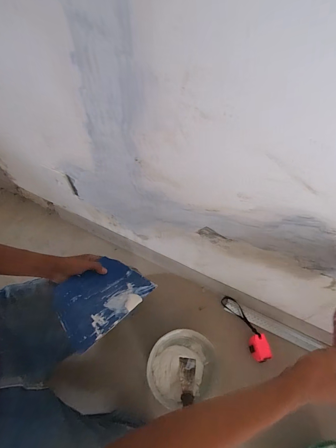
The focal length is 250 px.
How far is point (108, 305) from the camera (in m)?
0.557
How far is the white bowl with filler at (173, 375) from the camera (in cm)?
69.2
